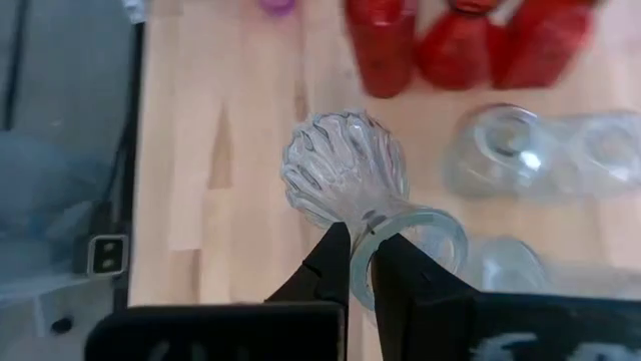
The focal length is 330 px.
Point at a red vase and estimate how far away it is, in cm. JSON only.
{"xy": [382, 19], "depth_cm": 20.8}
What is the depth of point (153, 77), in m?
0.43
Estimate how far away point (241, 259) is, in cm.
36.5
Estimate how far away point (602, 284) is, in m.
0.26
